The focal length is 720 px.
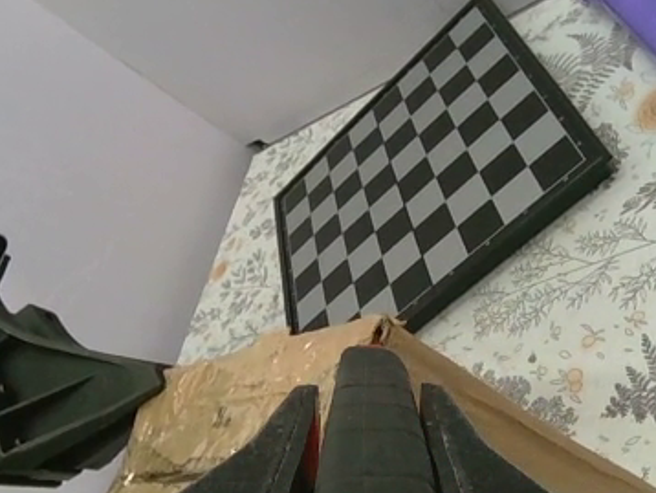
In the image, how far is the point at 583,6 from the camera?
2.012 feet

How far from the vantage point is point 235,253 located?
0.90m

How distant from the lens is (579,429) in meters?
0.40

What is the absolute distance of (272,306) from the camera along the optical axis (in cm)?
75.9

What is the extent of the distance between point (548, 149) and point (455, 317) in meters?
0.14

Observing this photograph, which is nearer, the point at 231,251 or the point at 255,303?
the point at 255,303

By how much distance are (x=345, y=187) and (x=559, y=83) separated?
0.23m

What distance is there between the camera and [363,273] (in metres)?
0.62

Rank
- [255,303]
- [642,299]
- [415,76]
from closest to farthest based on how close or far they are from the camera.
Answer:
[642,299] → [415,76] → [255,303]

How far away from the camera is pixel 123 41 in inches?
36.92

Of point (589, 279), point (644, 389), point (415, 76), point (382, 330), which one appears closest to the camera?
point (382, 330)

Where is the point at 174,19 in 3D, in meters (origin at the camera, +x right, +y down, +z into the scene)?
(-0.177, -0.262, 0.876)

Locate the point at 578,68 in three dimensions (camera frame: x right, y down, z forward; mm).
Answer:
(200, -142, 576)

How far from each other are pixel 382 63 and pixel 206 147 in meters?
0.30

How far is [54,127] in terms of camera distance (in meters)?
0.89

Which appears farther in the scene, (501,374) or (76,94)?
(76,94)

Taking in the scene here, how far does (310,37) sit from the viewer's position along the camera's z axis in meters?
0.84

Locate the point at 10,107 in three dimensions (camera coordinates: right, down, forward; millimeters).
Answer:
(-362, -157, 862)

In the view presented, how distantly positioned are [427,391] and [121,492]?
0.22 m

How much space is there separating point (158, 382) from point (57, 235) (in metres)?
0.58

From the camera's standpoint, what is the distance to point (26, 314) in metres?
0.40

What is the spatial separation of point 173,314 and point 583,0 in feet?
1.96

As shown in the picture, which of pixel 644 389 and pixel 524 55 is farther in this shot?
pixel 524 55
